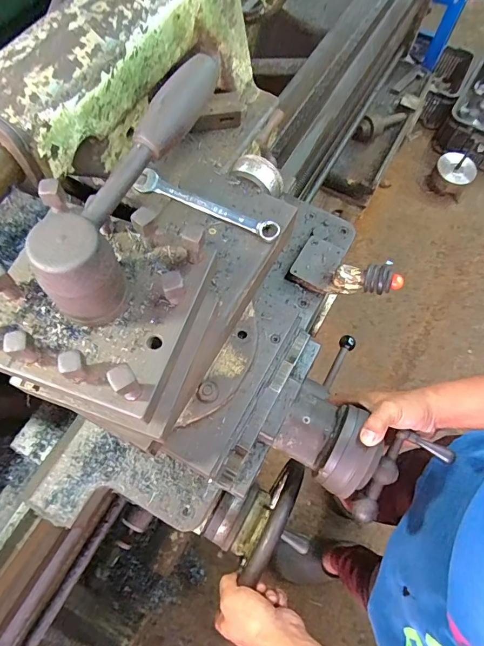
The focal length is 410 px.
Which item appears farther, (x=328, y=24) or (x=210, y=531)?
(x=328, y=24)

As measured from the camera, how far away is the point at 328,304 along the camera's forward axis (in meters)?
0.706

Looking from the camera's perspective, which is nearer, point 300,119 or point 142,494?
point 142,494

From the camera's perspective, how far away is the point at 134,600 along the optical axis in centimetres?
116.4

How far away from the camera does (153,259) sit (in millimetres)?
317

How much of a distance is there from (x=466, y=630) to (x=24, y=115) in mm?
637

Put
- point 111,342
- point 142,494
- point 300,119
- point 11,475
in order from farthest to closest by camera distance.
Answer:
1. point 300,119
2. point 11,475
3. point 142,494
4. point 111,342

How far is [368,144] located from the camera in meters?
1.329

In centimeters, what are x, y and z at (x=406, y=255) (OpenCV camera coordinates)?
(67.4, -27.6, 169.3)

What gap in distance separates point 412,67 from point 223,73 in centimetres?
108.5

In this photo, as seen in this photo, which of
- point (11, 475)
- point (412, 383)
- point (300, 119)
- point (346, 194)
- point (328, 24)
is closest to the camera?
point (11, 475)

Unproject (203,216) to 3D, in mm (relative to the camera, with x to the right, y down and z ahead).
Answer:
(-44, -123, 475)

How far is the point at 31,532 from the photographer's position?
46.5cm

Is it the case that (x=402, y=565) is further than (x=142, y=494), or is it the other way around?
(x=402, y=565)

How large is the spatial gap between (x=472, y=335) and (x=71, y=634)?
153.6 cm

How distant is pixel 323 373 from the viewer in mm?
1469

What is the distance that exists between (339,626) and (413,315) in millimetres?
1045

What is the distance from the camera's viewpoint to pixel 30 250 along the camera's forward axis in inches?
9.24

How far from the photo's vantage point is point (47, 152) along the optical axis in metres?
0.417

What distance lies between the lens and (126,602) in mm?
1139

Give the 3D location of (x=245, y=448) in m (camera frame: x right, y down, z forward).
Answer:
(0.004, 0.143, 0.472)

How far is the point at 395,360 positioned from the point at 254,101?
110.9 centimetres
